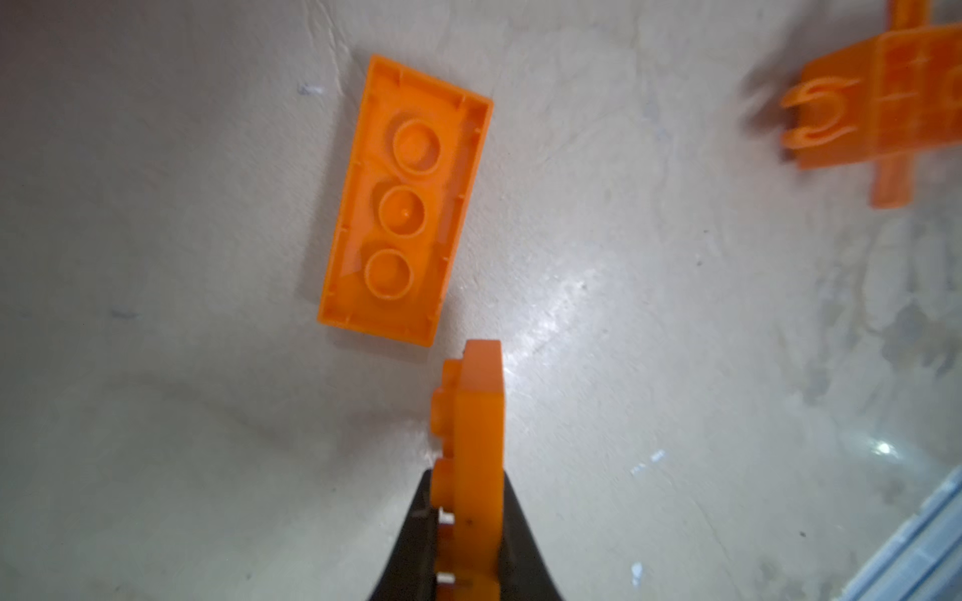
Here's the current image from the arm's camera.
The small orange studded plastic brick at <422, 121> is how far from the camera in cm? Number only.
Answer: 8.6
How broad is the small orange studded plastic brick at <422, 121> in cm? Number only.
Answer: 3.1
